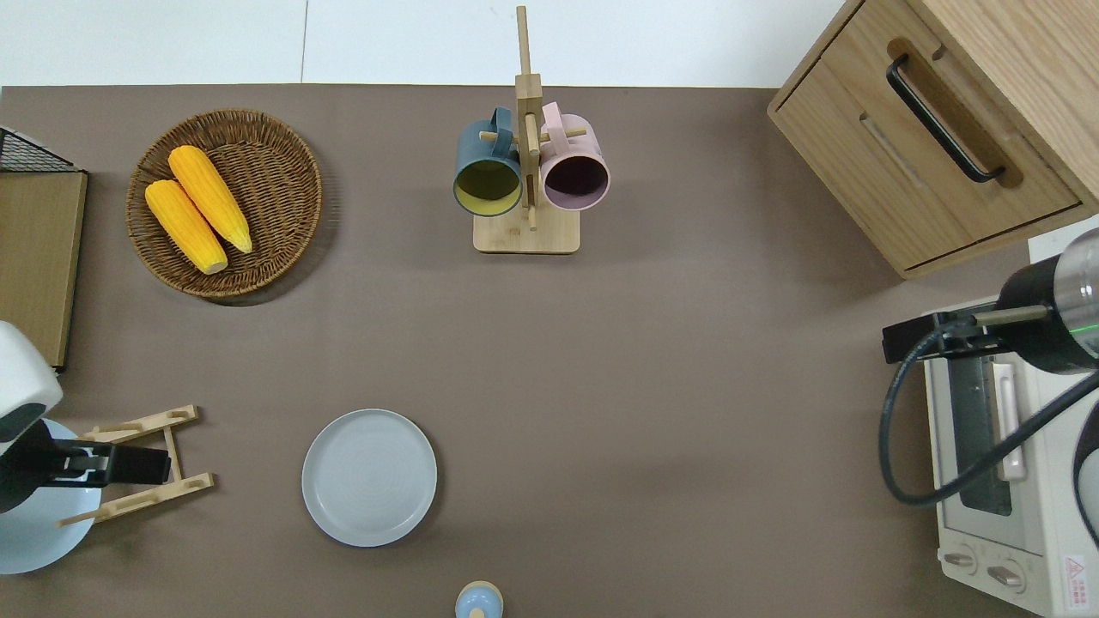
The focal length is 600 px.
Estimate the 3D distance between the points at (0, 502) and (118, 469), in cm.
6.4
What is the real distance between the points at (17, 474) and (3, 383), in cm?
7.9
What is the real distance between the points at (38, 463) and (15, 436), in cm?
5.4
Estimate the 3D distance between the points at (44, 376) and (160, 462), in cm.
14.1
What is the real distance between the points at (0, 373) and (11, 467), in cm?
7.4
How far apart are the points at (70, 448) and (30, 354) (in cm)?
10.2
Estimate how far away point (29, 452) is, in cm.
39.4
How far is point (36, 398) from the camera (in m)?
0.353
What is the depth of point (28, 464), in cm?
39.4
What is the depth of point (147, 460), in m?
0.473
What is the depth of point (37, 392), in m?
0.351
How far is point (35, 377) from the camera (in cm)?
35.5
